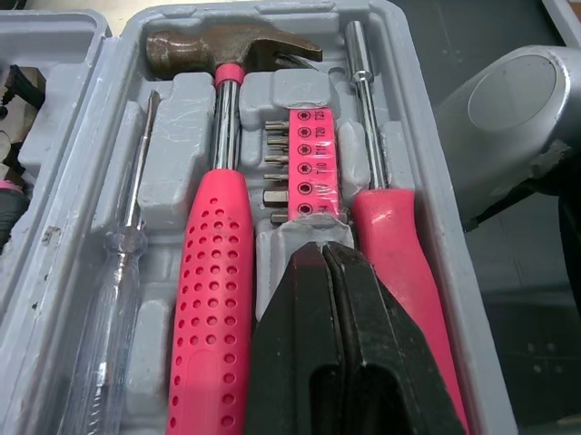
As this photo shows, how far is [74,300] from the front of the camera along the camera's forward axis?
0.094 meters

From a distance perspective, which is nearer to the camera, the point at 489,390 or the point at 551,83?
the point at 489,390

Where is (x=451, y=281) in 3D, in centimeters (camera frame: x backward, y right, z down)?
(-8.9, 4.0, 1.6)

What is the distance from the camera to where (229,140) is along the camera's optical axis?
119mm

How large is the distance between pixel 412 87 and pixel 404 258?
6.1 centimetres

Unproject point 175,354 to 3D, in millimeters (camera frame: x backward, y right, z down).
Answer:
(-84, -27, 32)

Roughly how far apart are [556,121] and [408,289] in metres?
0.212

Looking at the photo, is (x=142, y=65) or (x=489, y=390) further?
(x=142, y=65)

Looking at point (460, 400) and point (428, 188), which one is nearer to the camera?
point (460, 400)

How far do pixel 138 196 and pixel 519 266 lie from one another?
3.134ft

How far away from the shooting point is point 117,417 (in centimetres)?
8.7

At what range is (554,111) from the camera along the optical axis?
8.80 inches

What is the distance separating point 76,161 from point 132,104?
0.029 m

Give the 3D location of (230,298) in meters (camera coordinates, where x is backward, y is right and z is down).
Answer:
(-0.088, -0.015, 0.019)

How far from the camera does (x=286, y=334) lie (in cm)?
6.4

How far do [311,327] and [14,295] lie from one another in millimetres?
77

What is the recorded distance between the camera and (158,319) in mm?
95

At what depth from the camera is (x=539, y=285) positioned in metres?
0.825

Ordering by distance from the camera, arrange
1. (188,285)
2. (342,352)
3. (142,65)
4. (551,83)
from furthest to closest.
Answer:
1. (551,83)
2. (142,65)
3. (188,285)
4. (342,352)

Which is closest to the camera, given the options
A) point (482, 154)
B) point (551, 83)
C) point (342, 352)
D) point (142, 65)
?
point (342, 352)

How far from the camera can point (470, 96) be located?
26.3cm

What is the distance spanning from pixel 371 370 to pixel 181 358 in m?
0.047

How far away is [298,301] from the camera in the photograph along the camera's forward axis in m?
0.070
